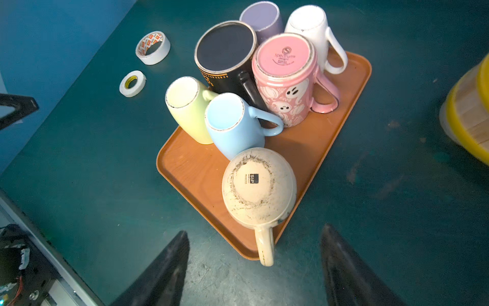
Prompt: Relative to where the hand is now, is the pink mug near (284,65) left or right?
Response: Right.

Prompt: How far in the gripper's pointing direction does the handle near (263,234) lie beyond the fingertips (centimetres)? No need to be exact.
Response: ~7 cm.

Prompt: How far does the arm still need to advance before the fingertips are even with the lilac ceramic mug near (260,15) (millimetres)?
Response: ~303 mm.

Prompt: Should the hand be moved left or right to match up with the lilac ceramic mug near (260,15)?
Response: Right.

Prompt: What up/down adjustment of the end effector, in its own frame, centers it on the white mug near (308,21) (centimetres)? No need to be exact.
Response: 12 cm up.

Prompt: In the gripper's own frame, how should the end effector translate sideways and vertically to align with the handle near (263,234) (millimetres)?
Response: 21 mm to the right / 90 mm down.

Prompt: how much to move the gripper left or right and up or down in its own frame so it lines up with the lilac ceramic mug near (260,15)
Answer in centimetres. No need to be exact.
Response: 2 cm to the right / 14 cm up.

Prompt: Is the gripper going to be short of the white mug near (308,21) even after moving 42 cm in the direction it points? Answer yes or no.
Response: No.

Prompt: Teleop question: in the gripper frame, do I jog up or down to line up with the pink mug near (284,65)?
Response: Up.

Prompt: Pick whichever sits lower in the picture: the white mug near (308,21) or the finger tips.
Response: The finger tips.

